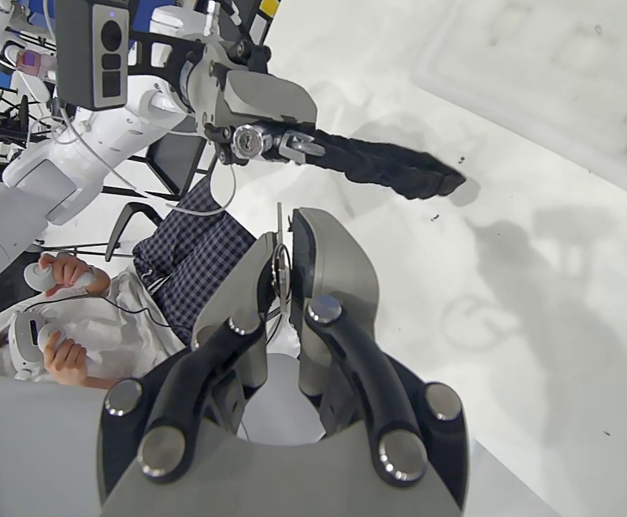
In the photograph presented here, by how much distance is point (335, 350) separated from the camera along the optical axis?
0.252 ft

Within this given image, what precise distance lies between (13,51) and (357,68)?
3.155 metres

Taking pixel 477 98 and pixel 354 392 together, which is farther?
pixel 477 98

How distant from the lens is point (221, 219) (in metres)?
0.834

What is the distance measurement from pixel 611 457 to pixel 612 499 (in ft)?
0.164

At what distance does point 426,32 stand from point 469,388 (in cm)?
49.2

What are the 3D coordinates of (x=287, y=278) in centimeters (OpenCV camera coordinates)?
(-1.0, 0.7, 11.3)

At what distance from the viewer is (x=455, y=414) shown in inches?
2.79

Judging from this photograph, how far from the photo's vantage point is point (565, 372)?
371mm

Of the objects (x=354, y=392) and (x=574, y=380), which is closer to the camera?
(x=354, y=392)

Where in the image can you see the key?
[278,240]

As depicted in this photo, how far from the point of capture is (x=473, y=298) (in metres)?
0.425

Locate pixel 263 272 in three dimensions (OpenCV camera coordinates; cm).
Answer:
(-1.7, 0.5, 10.8)

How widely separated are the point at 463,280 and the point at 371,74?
34.1 centimetres

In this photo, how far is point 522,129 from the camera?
1.165 feet

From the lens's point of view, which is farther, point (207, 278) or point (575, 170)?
point (207, 278)

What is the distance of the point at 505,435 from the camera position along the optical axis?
0.410m

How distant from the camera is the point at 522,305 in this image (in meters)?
0.394

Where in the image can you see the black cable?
(391, 165)
